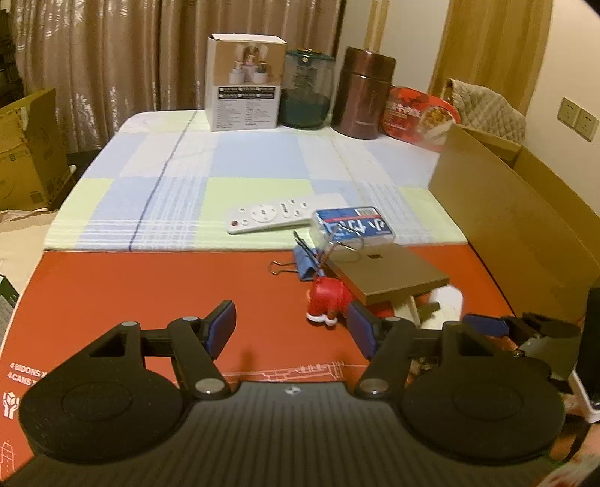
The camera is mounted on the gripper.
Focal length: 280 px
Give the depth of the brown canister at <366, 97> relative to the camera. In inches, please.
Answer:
approximately 19.9 inches
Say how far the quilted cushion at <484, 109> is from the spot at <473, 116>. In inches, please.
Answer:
approximately 2.2 inches
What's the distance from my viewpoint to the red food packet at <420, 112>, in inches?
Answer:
approximately 21.9 inches
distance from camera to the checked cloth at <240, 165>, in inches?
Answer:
approximately 16.2 inches
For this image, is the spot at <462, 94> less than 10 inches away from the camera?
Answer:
nope
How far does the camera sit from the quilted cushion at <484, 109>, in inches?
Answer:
approximately 24.3 inches
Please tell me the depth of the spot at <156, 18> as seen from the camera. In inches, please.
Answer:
approximately 34.8 inches
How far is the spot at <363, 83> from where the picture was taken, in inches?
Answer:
approximately 19.2 inches
